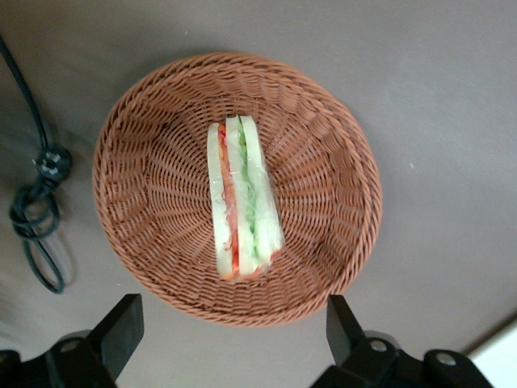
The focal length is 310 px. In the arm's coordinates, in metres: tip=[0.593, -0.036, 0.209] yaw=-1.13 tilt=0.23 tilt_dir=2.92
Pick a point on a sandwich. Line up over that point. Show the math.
Sandwich: pixel (241, 200)
Going straight down, the gripper lands at: (262, 219)
Error right in the picture ≈ -0.019 m
Error up in the picture ≈ 0.013 m
Picture right, in the arm's axes = (cos(yaw), sin(yaw)) = (cos(-1.13), sin(-1.13)) = (0.427, -0.904)
Picture up, in the arm's axes = (-sin(yaw), cos(yaw)) = (0.904, 0.427)
Move = error right × picture right + error up × picture up = -0.019 × (0.427, -0.904) + 0.013 × (0.904, 0.427) = (0.004, 0.023) m
Goal = tip + move = (0.593, -0.036) + (0.004, 0.023) = (0.597, -0.013) m
Length of the move = √(0.004² + 0.023²) = 0.023 m
Already lined up (within 0.02 m)? 0.023 ≥ 0.02, so no
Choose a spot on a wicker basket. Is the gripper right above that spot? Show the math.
Wicker basket: pixel (339, 154)
Going straight down, the gripper lands at: (262, 219)
Error right in the picture ≈ 0.065 m
Error up in the picture ≈ 0.040 m
Picture right, in the arm's axes = (cos(yaw), sin(yaw)) = (cos(-1.13), sin(-1.13)) = (0.427, -0.904)
Picture up, in the arm's axes = (-sin(yaw), cos(yaw)) = (0.904, 0.427)
Move = error right × picture right + error up × picture up = 0.065 × (0.427, -0.904) + 0.040 × (0.904, 0.427) = (0.064, -0.042) m
Goal = tip + move = (0.593, -0.036) + (0.064, -0.042) = (0.657, -0.078) m
Length of the move = √(0.064² + (-0.042)²) = 0.077 m
Lined up (within 0.02 m)? 0.077 ≥ 0.02, so no
